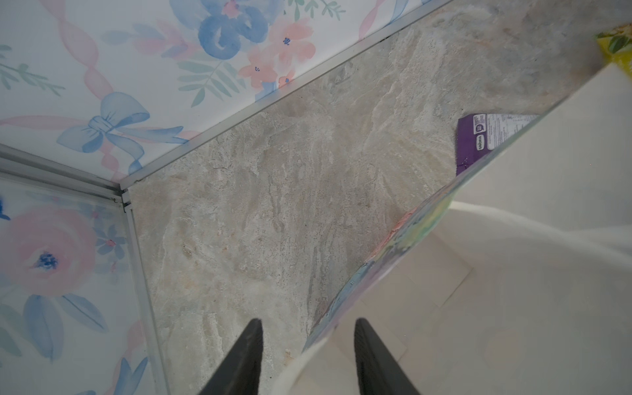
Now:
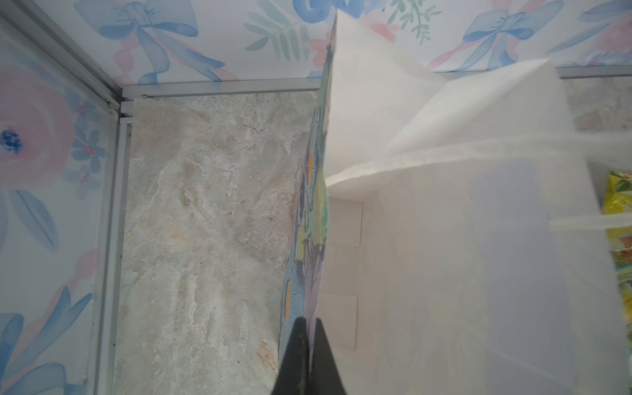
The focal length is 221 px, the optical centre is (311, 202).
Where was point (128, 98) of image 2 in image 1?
[126, 189]
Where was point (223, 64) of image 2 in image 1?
[182, 127]
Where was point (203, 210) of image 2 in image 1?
[203, 255]
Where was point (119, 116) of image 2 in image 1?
[124, 206]
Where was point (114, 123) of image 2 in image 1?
[123, 213]
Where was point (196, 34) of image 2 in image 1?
[148, 116]
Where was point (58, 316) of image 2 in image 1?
[123, 383]
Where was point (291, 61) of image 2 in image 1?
[233, 96]
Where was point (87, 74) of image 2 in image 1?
[89, 186]
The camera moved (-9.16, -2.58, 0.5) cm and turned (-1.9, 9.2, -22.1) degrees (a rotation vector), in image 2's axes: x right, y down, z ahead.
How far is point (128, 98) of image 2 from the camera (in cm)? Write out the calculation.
In image 1: (126, 189)
Lens distortion: small, but non-square pixels can throw off triangulation
Estimated depth ~ 38.8 cm
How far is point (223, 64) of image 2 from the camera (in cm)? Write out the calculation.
In image 1: (182, 127)
Lens distortion: small, but non-square pixels can throw off triangulation
Estimated depth ~ 37.7 cm
